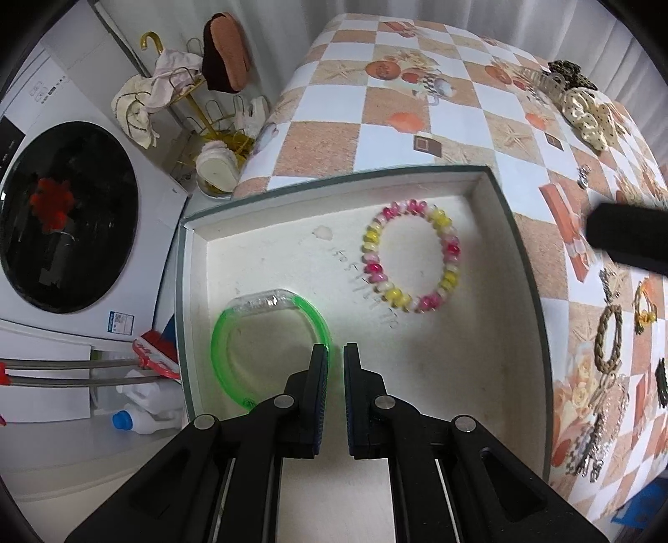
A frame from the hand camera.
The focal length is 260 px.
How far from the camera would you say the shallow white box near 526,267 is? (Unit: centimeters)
12.9cm
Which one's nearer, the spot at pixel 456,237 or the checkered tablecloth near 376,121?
the spot at pixel 456,237
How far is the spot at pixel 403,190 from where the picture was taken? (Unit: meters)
0.157m
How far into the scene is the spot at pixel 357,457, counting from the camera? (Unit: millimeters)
64mm
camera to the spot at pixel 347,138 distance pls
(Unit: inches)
7.5in
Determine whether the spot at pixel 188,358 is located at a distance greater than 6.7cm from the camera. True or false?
true
